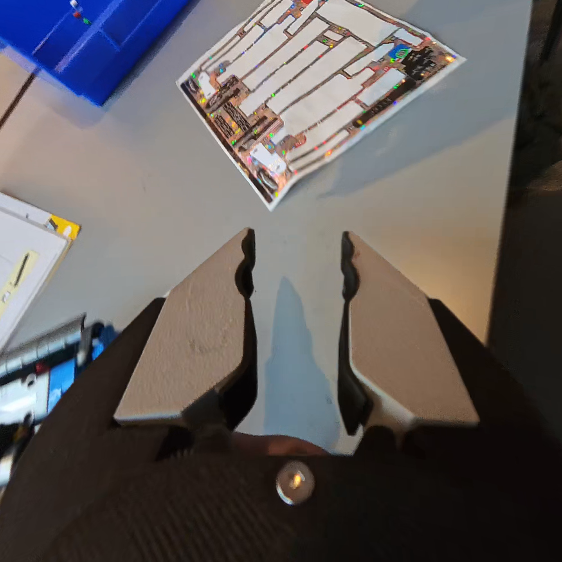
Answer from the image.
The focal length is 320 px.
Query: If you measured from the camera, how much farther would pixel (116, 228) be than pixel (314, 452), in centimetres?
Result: 11.8
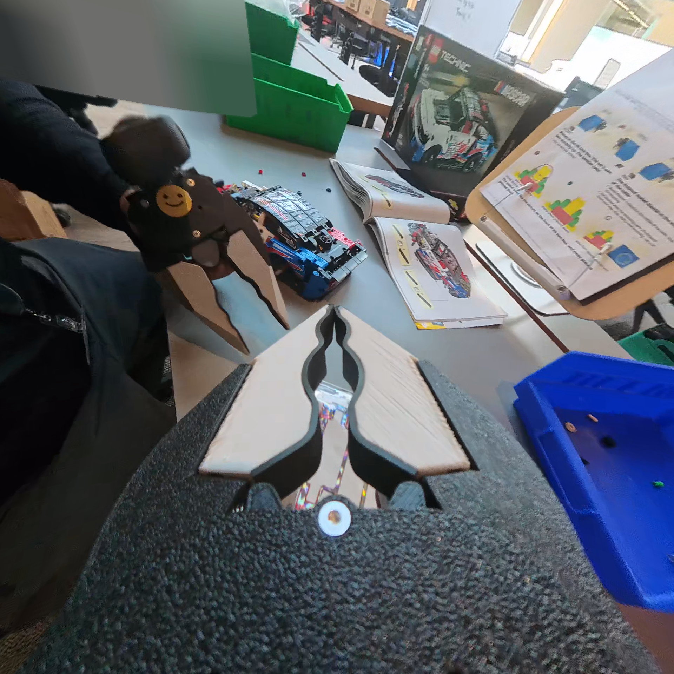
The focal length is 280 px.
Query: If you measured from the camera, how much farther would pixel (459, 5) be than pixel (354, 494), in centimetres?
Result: 218.5
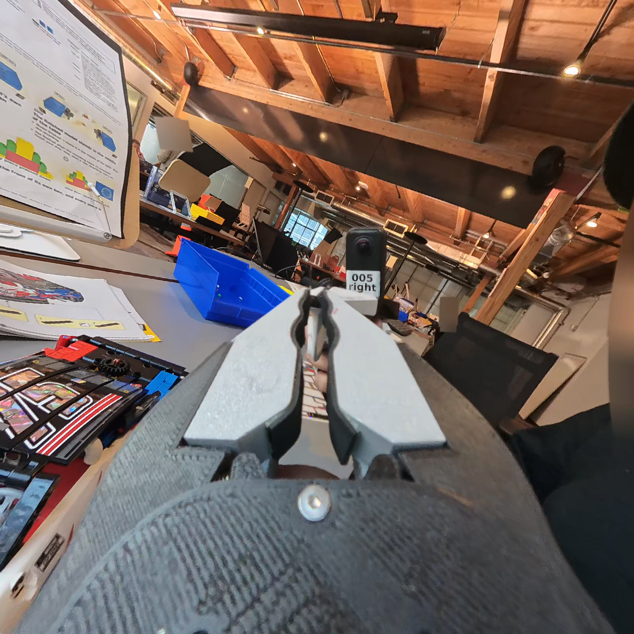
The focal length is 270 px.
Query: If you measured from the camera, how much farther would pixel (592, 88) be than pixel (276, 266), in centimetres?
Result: 139.5
